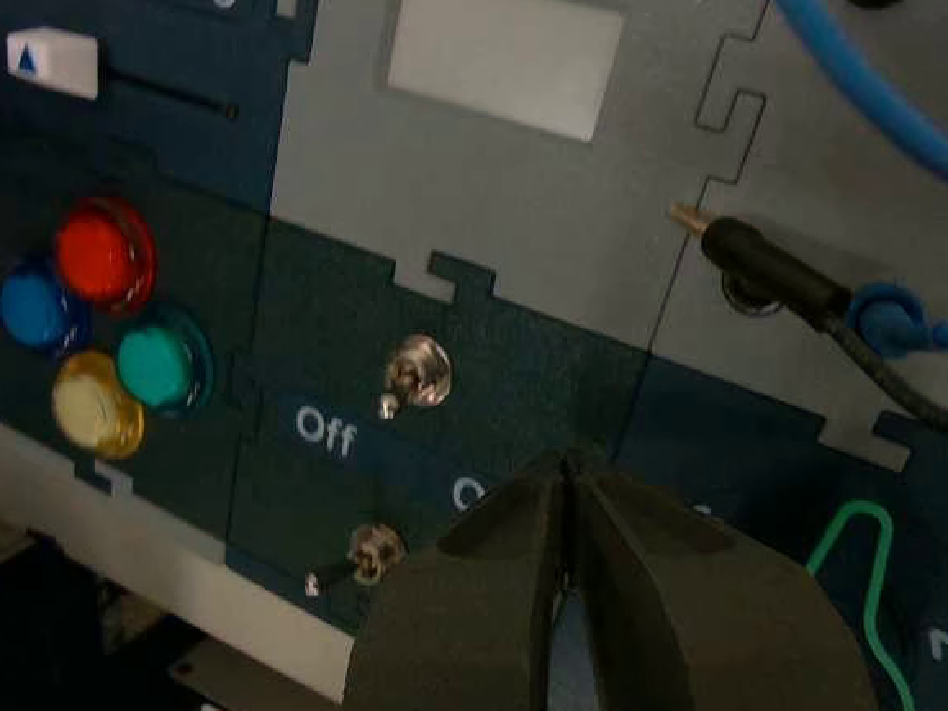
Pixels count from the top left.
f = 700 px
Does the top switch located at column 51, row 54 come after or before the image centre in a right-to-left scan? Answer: After
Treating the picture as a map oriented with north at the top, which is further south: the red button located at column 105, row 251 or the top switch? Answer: The red button
